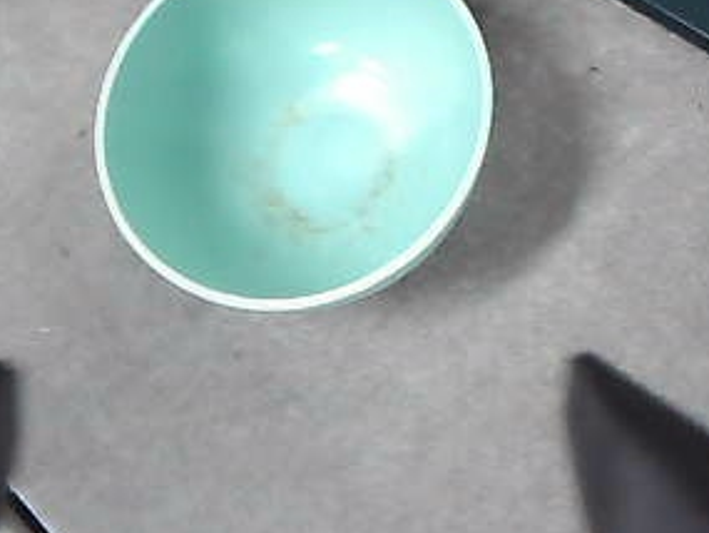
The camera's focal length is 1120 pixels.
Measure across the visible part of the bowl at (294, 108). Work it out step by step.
Actual size ≈ 11.8 cm
Opposite edges: (98, 120), (488, 120)
Apparent size = 488 - 98 = 390 px
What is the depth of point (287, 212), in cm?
37.5
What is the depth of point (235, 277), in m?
0.339
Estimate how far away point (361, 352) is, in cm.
35.1
